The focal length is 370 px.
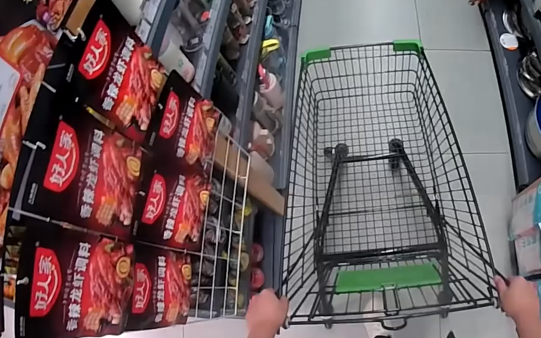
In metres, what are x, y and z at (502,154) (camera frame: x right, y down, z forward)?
(1.115, -0.077, 1.519)

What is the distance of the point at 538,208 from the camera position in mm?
966

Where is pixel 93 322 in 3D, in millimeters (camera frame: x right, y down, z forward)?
(-285, 224, 481)

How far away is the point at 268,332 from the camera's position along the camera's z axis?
23.33 inches

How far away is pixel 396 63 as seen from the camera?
1038 mm

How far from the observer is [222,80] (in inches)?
47.21

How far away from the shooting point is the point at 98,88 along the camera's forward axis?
1.668 ft

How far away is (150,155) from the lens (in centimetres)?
65.6

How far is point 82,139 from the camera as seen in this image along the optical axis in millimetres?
482

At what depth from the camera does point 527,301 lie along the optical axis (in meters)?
0.507

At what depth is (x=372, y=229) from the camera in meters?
1.153

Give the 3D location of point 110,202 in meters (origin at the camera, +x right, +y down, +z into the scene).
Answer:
(-0.251, 0.049, 0.528)
